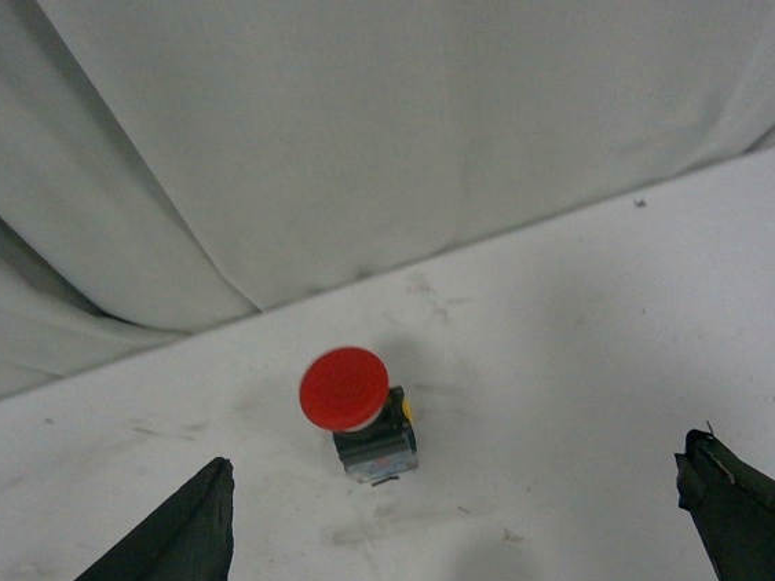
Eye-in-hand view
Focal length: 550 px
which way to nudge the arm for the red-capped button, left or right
Left
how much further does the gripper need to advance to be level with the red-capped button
Around 109 mm
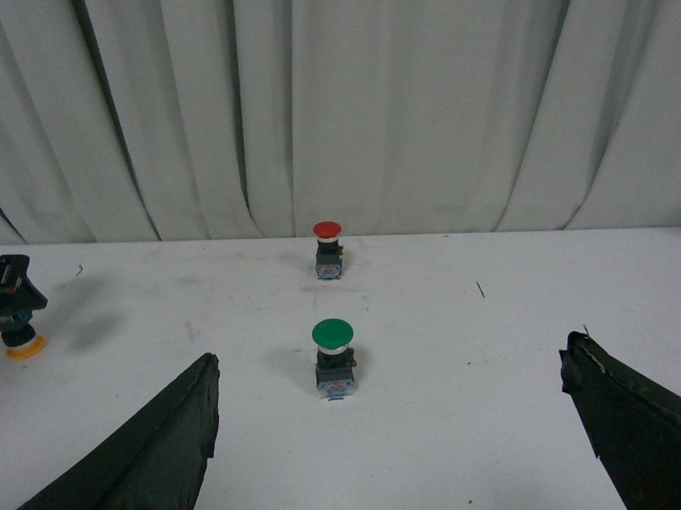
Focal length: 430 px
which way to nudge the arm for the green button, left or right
Left
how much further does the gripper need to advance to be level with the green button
Around 231 mm
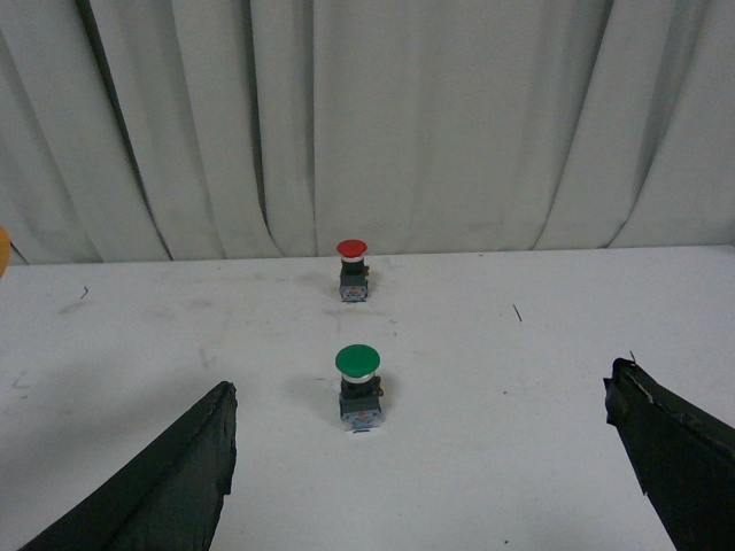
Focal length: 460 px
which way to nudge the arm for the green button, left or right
Left
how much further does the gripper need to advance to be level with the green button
Around 231 mm
